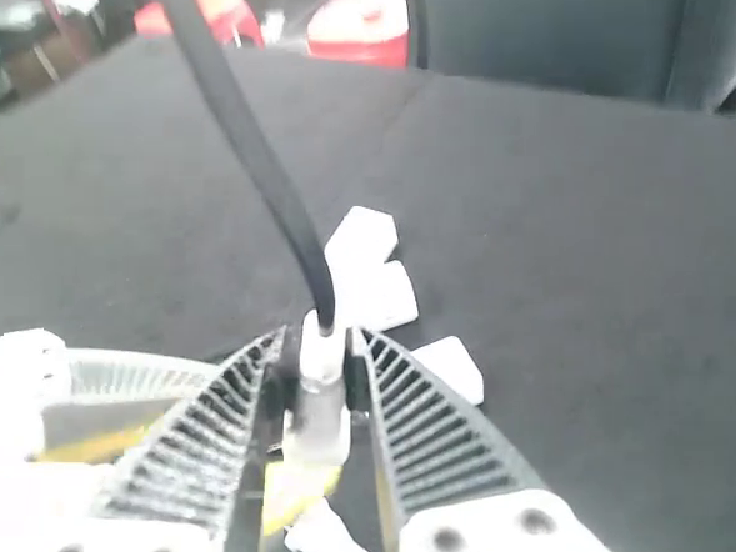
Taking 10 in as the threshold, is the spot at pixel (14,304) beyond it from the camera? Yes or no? Yes.
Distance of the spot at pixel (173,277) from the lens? 15.0 in.
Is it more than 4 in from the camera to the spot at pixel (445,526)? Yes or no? No.
